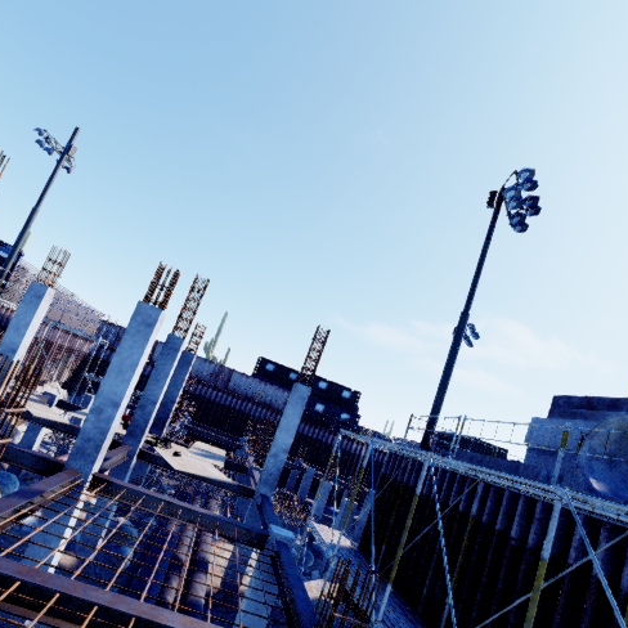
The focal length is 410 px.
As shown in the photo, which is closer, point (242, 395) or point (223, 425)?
point (223, 425)

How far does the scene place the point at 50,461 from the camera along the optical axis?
8.91 meters

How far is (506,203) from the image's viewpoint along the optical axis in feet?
56.4

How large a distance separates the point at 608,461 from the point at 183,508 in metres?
9.29

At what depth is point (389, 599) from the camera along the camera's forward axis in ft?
35.0

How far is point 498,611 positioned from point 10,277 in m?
26.6

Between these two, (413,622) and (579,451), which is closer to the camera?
(579,451)

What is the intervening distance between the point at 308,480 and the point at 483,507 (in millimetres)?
20895

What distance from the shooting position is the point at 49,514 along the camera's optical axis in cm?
845

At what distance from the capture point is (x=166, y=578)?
10.9 metres

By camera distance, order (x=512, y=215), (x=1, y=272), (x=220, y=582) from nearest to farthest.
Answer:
(x=220, y=582) → (x=512, y=215) → (x=1, y=272)

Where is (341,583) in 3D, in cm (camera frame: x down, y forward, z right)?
(346, 499, 34)

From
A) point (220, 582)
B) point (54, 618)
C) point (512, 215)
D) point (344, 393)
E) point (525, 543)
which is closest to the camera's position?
point (54, 618)

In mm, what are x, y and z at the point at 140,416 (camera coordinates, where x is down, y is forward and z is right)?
(3626, 13809, -6089)

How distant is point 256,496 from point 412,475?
5449 mm

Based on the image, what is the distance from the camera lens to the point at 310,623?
5.81 m

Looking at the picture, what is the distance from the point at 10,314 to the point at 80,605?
23501 mm

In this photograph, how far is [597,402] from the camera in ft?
42.9

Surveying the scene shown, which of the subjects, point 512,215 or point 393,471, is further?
point 512,215

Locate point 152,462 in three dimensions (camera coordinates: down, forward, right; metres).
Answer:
(5.29, 13.82, -5.74)

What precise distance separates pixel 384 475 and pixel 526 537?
7618 mm

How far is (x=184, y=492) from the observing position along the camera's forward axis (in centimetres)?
1824

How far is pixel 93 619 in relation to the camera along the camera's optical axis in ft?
13.9
